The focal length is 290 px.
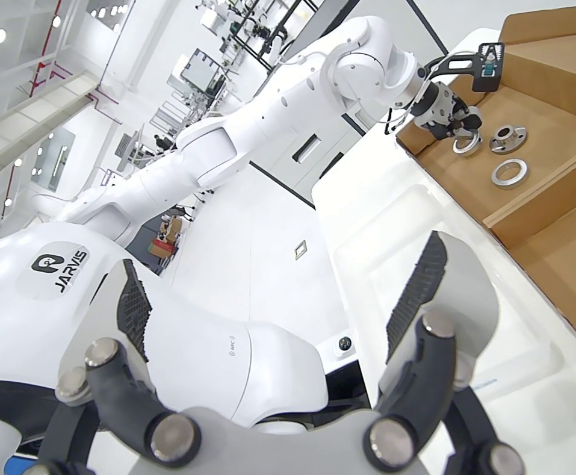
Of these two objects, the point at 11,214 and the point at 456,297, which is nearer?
the point at 456,297

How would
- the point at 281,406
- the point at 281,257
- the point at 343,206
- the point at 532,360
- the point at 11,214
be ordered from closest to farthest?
the point at 532,360 → the point at 281,406 → the point at 343,206 → the point at 281,257 → the point at 11,214

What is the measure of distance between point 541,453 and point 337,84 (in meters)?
0.528

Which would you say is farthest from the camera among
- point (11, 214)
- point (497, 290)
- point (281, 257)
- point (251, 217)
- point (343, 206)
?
point (11, 214)

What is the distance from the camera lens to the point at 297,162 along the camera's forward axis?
1070 millimetres

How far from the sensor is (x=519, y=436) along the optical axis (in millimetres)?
296

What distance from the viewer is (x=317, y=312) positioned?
1882mm

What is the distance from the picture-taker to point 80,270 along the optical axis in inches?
14.44

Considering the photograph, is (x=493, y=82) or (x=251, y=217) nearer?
(x=493, y=82)

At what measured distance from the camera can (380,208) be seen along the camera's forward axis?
66.6cm

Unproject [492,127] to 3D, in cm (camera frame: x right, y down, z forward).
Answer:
(37.0, -20.1, 51.7)

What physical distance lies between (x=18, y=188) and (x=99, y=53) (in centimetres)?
292.1

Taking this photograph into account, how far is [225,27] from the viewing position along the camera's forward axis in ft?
14.155

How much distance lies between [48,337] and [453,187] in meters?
0.642

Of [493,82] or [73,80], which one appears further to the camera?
[73,80]

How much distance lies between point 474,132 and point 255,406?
2.014 ft

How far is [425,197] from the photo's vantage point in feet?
1.856

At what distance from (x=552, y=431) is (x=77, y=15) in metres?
7.032

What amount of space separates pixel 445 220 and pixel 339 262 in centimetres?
25.8

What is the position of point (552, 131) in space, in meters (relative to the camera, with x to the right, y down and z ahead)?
(0.407, -0.164, 0.428)

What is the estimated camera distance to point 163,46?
481.7cm

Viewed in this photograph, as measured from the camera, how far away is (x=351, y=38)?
406mm

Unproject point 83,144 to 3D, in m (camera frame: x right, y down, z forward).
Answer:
(-4.043, -1.809, 5.521)
